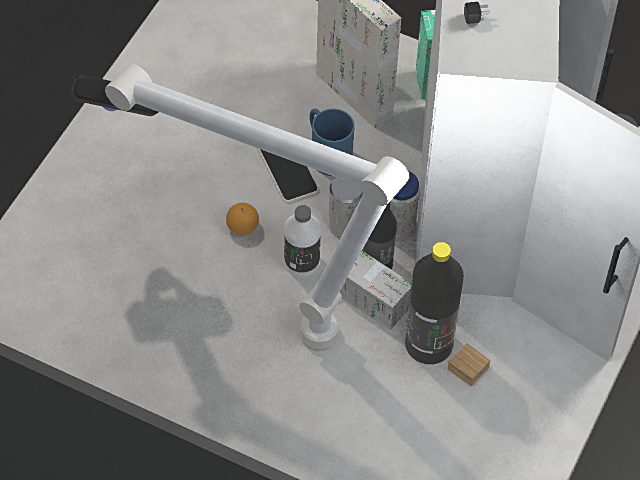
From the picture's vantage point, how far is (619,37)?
462.3 cm

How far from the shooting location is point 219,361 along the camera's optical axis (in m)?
3.395

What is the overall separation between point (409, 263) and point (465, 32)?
640mm

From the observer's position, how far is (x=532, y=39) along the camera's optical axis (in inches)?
118.25

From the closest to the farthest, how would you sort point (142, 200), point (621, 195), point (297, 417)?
point (621, 195) < point (297, 417) < point (142, 200)

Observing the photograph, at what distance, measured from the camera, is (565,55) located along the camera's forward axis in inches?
134.14

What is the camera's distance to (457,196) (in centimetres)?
323.1

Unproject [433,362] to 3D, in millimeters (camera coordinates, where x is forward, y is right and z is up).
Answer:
(3395, 206, -222)

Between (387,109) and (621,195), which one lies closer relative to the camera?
(621,195)

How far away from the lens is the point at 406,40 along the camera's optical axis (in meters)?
3.824

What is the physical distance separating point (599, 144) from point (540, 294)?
1.616 ft

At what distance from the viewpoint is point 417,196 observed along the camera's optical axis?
11.318 ft

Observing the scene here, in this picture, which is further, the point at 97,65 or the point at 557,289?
the point at 97,65

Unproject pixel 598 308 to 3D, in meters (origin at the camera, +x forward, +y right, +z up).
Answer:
(3.308, 0.492, -0.121)

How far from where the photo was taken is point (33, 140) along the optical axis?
4411 mm

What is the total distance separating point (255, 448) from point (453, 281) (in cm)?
46.2

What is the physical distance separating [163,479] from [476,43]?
2.901ft
